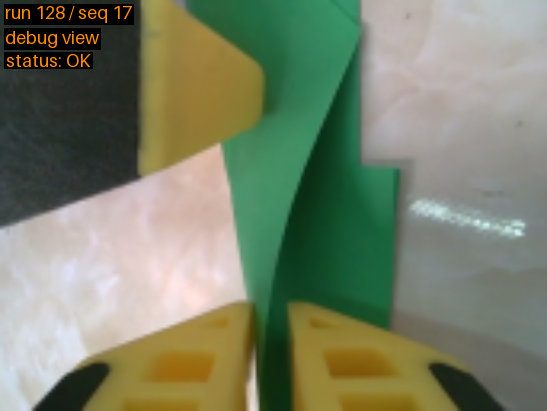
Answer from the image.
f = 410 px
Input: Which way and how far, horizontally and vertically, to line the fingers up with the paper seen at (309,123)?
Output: Correction is 0.010 m to the right and 0.038 m up.
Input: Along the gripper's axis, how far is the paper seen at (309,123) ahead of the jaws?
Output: About 0.030 m, forward only.
